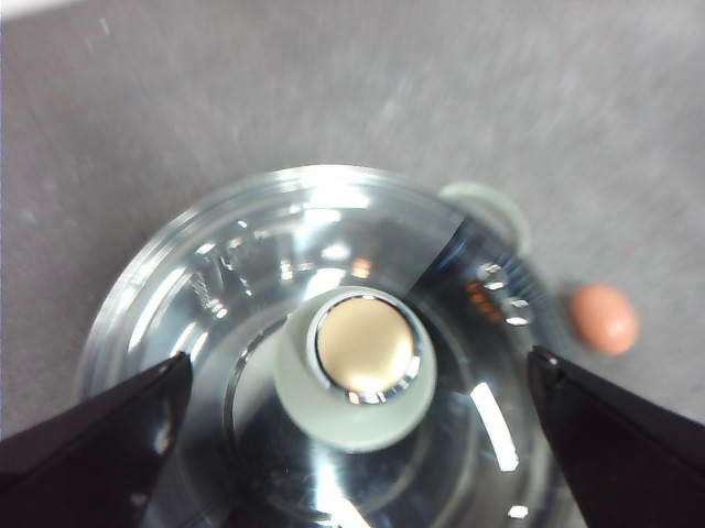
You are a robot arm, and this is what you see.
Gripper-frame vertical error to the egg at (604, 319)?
Move the gripper 11 centimeters down.
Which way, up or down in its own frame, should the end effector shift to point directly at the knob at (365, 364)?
You'd move down.
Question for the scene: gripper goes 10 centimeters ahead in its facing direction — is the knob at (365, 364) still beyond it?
no
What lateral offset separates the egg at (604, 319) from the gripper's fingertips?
It comes to 19 centimeters to the right.
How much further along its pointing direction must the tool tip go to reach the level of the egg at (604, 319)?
24 centimeters along the approach axis.
